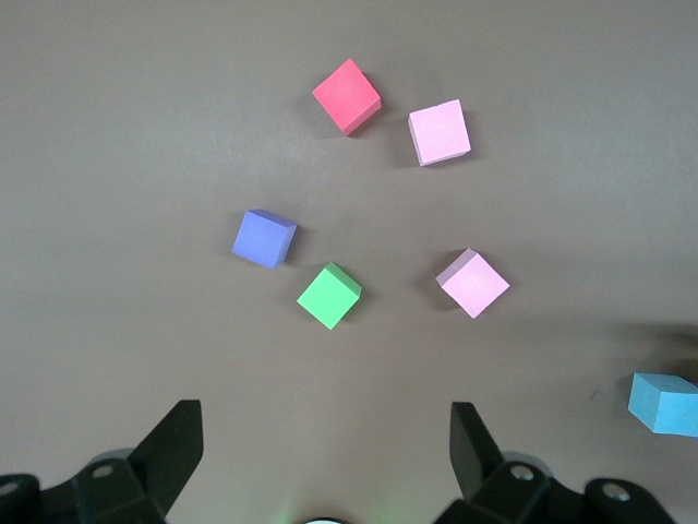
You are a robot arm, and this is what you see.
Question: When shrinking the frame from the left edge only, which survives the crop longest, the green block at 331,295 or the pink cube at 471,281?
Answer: the pink cube

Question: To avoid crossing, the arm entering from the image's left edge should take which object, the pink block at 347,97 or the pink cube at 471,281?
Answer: the pink block

